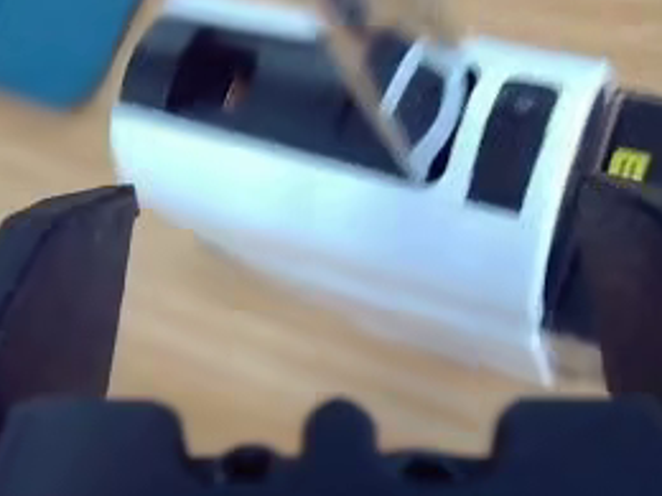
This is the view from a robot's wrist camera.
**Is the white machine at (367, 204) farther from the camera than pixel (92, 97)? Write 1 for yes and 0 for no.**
0

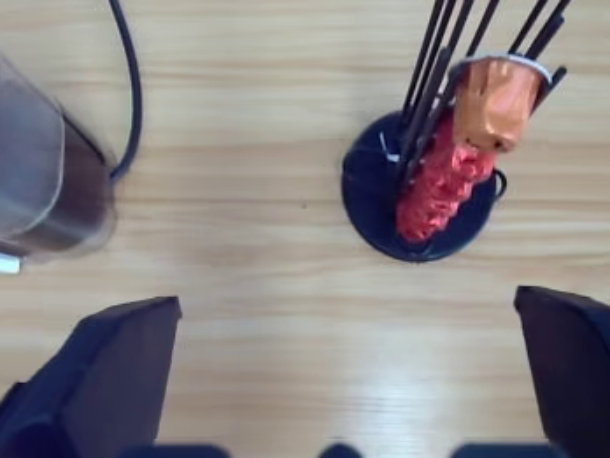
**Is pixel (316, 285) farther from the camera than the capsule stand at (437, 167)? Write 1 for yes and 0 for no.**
1

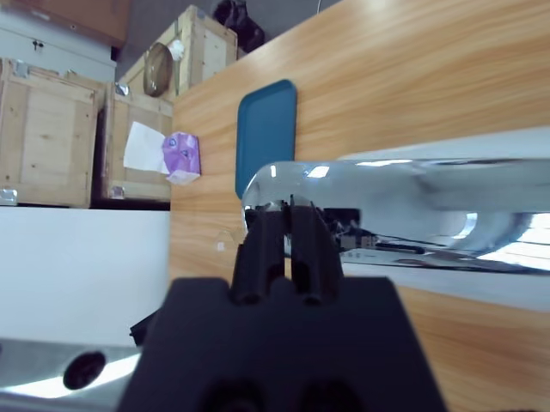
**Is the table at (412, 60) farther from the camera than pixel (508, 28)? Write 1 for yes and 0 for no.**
1

